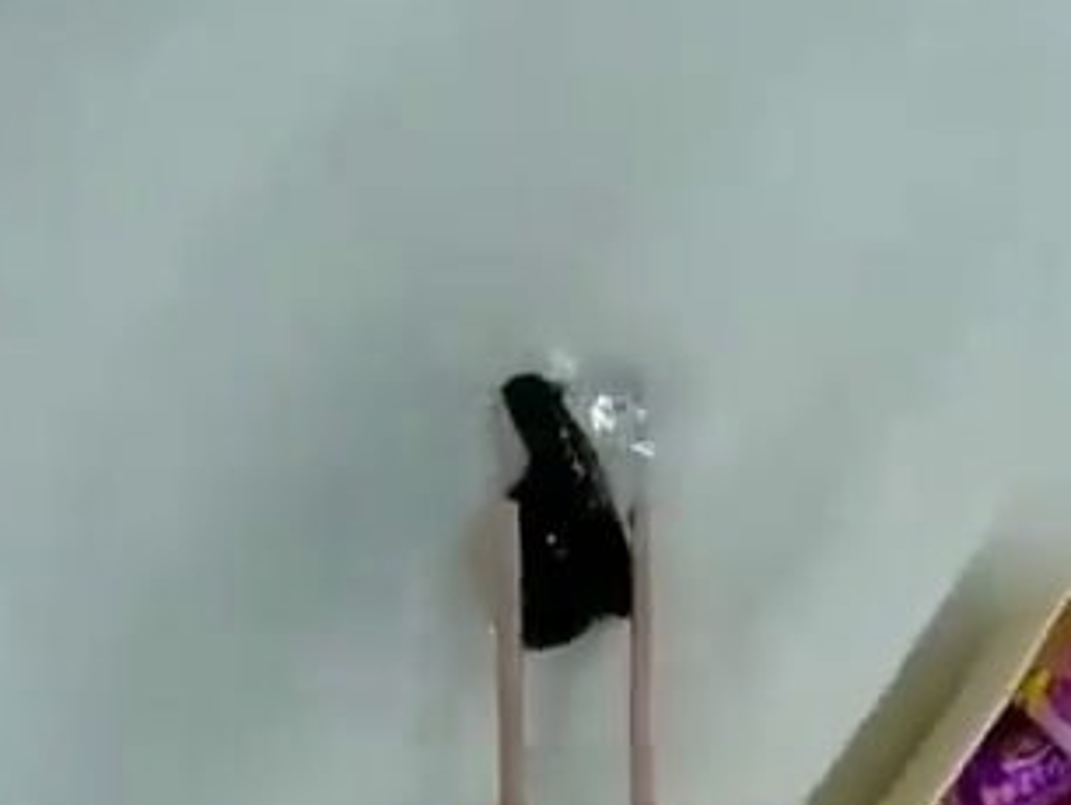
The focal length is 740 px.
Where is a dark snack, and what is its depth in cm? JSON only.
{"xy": [575, 544], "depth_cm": 13.4}
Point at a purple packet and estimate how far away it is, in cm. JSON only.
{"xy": [1016, 771], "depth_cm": 14.4}
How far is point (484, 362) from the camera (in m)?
0.147
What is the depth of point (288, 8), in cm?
13.4
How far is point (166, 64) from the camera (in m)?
0.133
